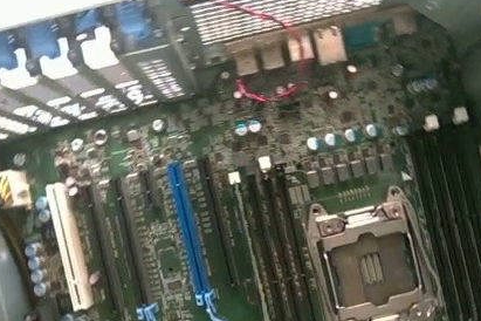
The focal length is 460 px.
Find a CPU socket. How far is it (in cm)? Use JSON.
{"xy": [366, 250], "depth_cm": 31.7}
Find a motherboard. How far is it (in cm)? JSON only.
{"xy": [211, 231], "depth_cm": 31.9}
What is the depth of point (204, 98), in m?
0.322
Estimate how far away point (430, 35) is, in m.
0.321
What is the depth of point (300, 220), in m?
0.319
